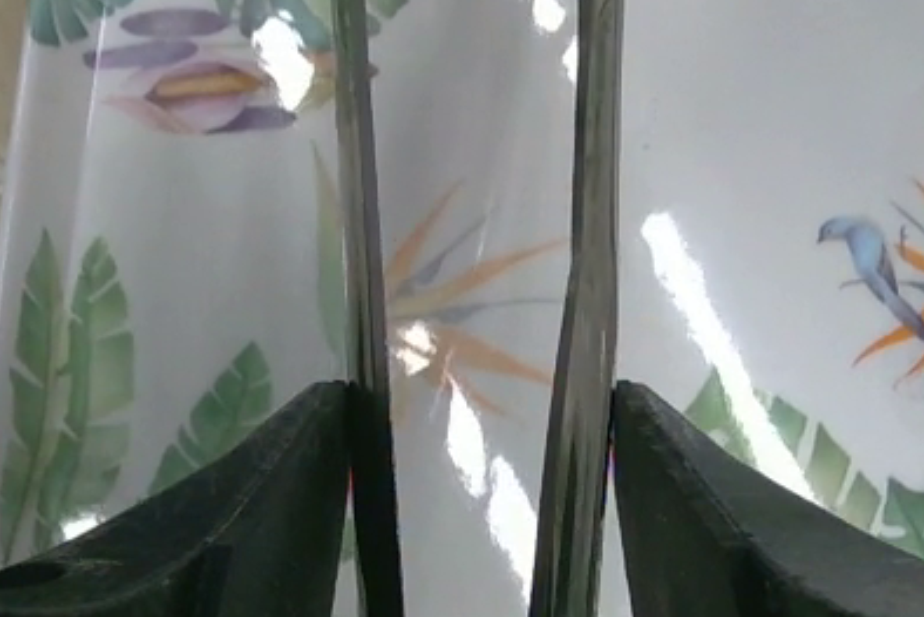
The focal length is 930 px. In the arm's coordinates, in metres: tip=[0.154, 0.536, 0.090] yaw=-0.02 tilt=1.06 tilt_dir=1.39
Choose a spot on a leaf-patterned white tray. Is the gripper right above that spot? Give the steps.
Leaf-patterned white tray: pixel (901, 174)
Going straight down, the gripper lands at: (406, 417)
Gap right in the image ≈ 0.136 m
Gap up in the image ≈ 0.067 m
Image right, in the arm's axes = (cos(yaw), sin(yaw)) = (cos(-0.02), sin(-0.02)) = (1.000, -0.020)
Image up, in the arm's axes = (-sin(yaw), cos(yaw)) = (0.020, 1.000)
Move = gap right · image right + gap up · image up = 0.136 · (1.000, -0.020) + 0.067 · (0.020, 1.000) = (0.137, 0.064) m
Goal = tip + move = (0.154, 0.536) + (0.137, 0.064) = (0.291, 0.600) m
Length of the move = √(0.137² + 0.064²) = 0.151 m
Lined up (within 0.02 m)? 0.151 ≥ 0.02, so no
